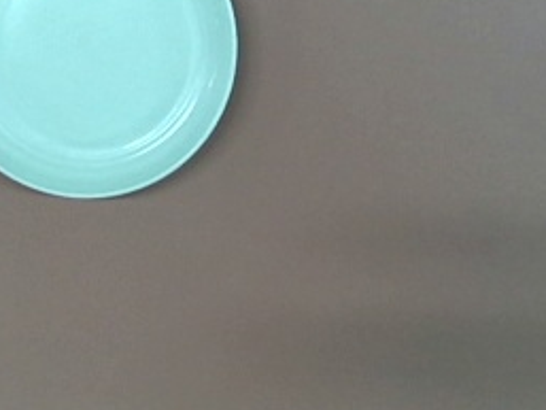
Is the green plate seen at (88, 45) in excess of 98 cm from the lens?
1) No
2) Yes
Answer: 1
